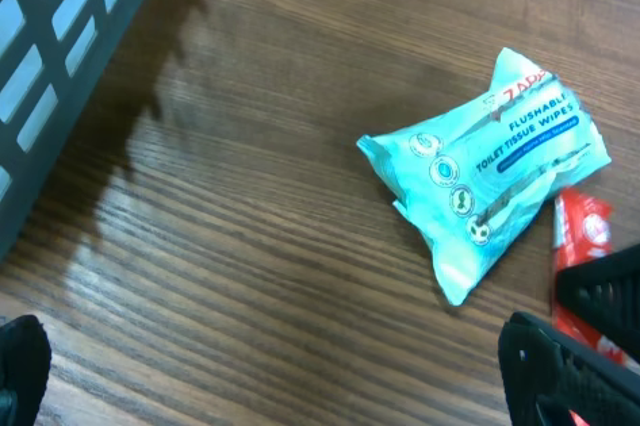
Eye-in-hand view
To reach the packet at column 472, row 167, the hand has to go right.
